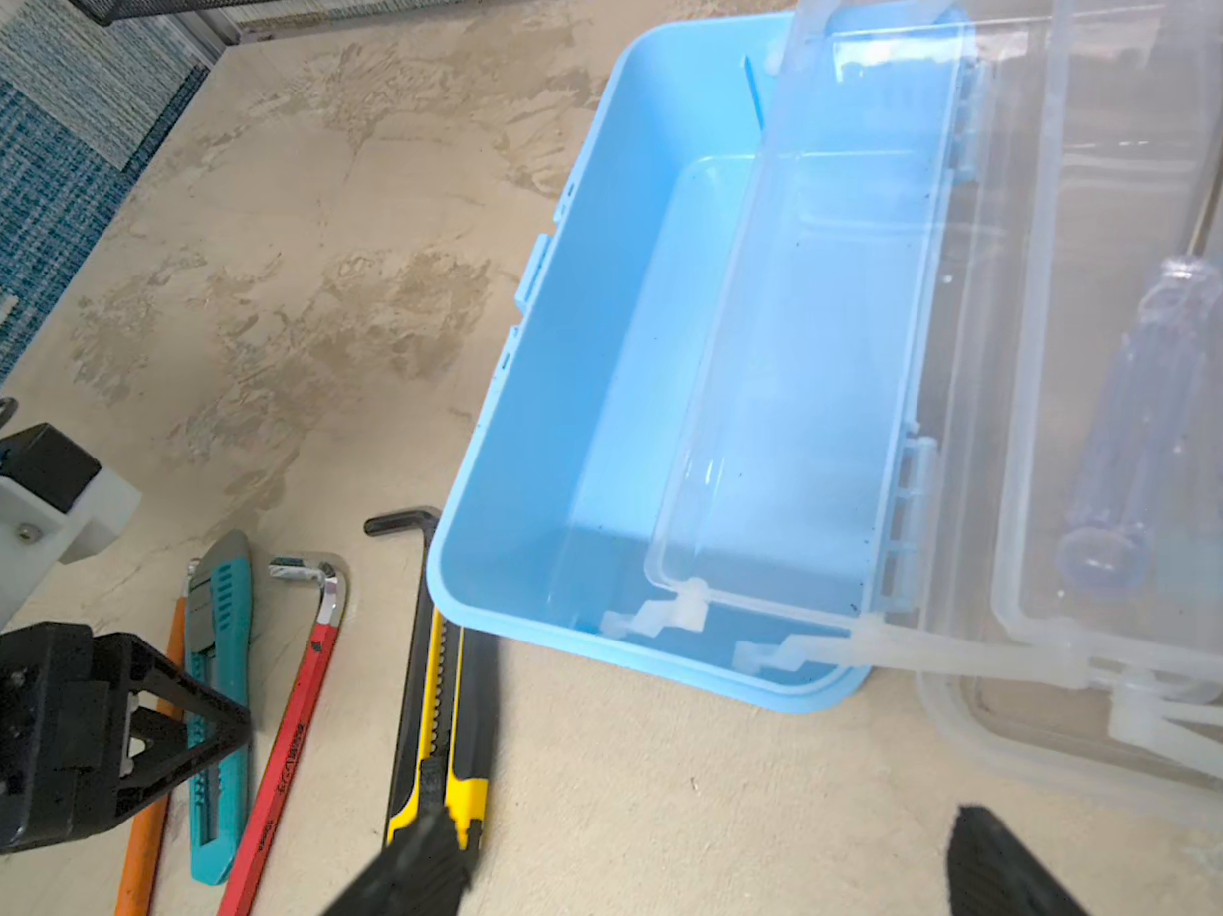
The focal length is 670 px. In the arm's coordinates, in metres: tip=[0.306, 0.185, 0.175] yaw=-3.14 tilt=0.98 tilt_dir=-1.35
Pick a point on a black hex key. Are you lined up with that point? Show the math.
Black hex key: at (414, 666)
Spot straight below the gripper: (840, 848)
Error right in the image: about -0.176 m
Error up in the image: about 0.067 m
Image right, in the arm's axes = (cos(yaw), sin(yaw)) = (cos(-3.14), sin(-3.14)) = (-1.000, -0.002)
Image up, in the arm's axes = (-sin(yaw), cos(yaw)) = (0.002, -1.000)
Move = error right * image right + error up * image up = -0.176 * (-1.000, -0.002) + 0.067 * (0.002, -1.000) = (0.176, -0.067) m
Target = tip + move = (0.306, 0.185) + (0.176, -0.067) = (0.482, 0.118) m
Distance to move = sqrt(0.176^2 + (-0.067)^2) = 0.188 m
Lined up (within 0.02 m)? 0.188 >= 0.02, so no
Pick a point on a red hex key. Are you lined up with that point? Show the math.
Red hex key: at (276, 743)
Spot straight below the gripper: (840, 848)
Error right in the image: about -0.250 m
Error up in the image: about 0.041 m
Image right, in the arm's axes = (cos(yaw), sin(yaw)) = (cos(-3.14), sin(-3.14)) = (-1.000, -0.002)
Image up, in the arm's axes = (-sin(yaw), cos(yaw)) = (0.002, -1.000)
Move = error right * image right + error up * image up = -0.250 * (-1.000, -0.002) + 0.041 * (0.002, -1.000) = (0.250, -0.041) m
Target = tip + move = (0.306, 0.185) + (0.250, -0.041) = (0.556, 0.144) m
Distance to move = sqrt(0.250^2 + (-0.041)^2) = 0.253 m
Lined up (within 0.02 m)? 0.253 >= 0.02, so no
